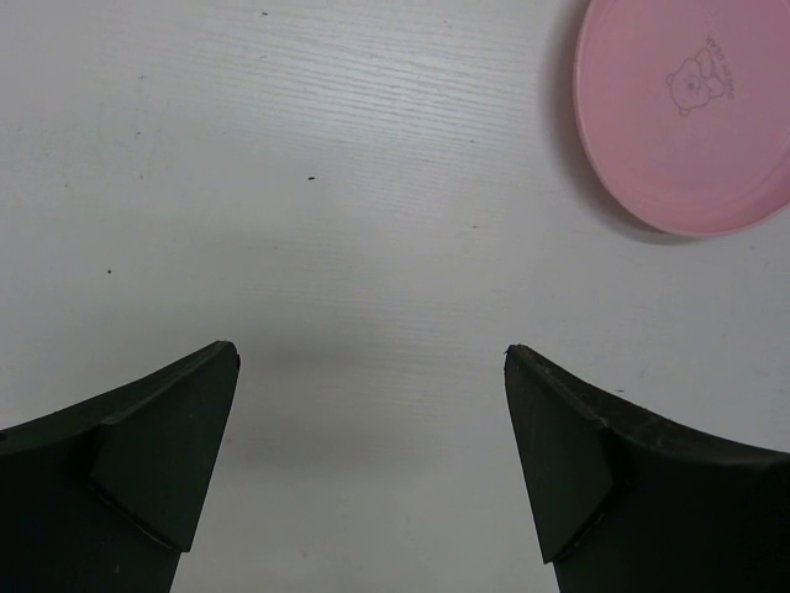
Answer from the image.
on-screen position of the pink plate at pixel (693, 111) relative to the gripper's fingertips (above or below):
above
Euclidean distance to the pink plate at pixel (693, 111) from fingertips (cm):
30.8
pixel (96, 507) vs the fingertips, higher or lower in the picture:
lower
